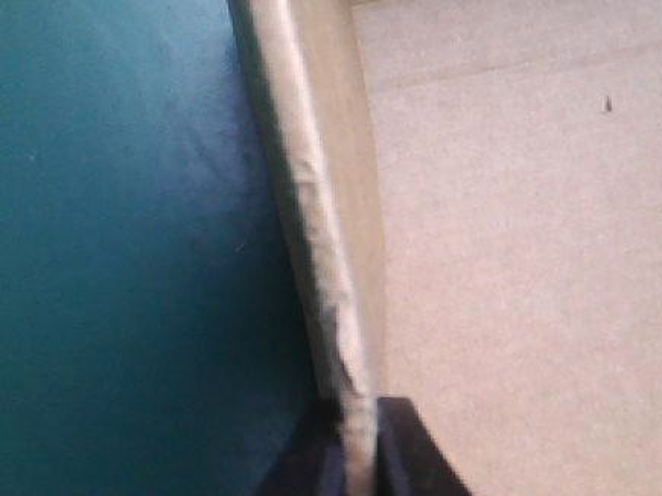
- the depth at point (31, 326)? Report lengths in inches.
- Roughly 8.0 inches from the viewpoint.
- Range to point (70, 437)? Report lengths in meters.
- The camera is 0.205 meters from point (70, 437).
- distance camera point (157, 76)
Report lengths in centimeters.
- 20.2 centimeters, roughly.
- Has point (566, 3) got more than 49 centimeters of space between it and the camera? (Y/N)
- N
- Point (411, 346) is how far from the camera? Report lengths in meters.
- Close to 0.211 meters.
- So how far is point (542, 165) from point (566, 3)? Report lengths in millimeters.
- Roughly 46 millimeters in a straight line.
